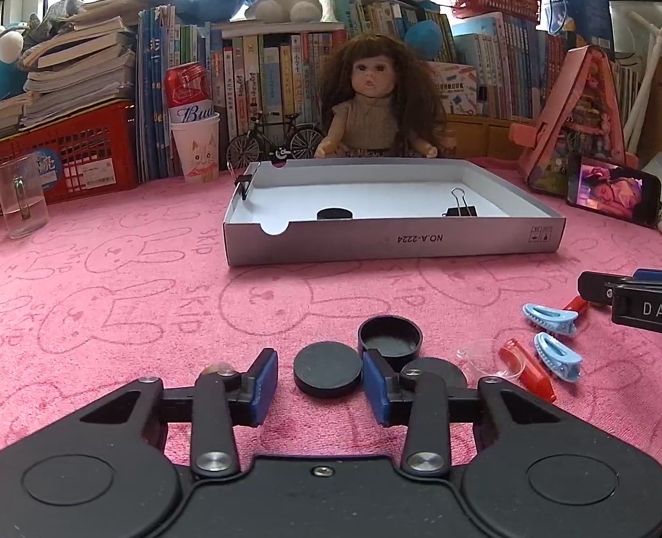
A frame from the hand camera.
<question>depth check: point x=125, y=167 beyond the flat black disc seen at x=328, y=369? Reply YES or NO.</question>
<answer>YES</answer>
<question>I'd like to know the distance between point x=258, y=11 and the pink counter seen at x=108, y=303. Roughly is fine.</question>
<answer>My estimate is 57 cm.</answer>
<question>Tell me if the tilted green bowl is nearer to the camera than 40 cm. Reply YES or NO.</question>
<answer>I can't answer that: there isn't a tilted green bowl in the photo.</answer>
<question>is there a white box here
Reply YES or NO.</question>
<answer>YES</answer>
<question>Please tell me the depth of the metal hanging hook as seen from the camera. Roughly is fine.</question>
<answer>I don't see a metal hanging hook.</answer>
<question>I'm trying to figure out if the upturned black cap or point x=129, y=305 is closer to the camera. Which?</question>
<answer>Looks like the upturned black cap.</answer>
